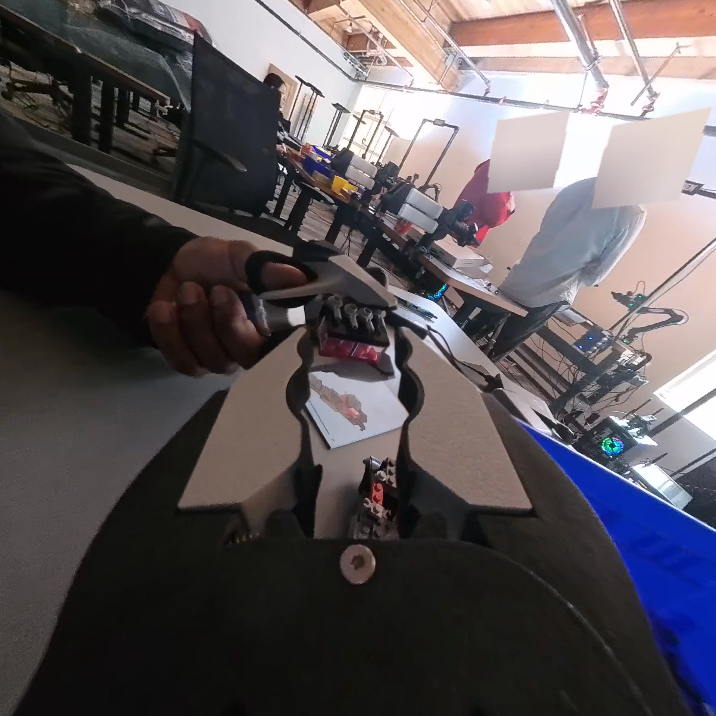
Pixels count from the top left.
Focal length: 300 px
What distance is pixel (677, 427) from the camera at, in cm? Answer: Looks like 266.0 cm.
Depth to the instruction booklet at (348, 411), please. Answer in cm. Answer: The camera is 30.0 cm from the instruction booklet at (348, 411).
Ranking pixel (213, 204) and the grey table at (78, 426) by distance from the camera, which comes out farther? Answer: I think pixel (213, 204).
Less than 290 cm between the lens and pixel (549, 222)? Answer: Yes.
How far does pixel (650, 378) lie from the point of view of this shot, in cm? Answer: The camera is 292.0 cm from pixel (650, 378).
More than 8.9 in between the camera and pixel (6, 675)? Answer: No.
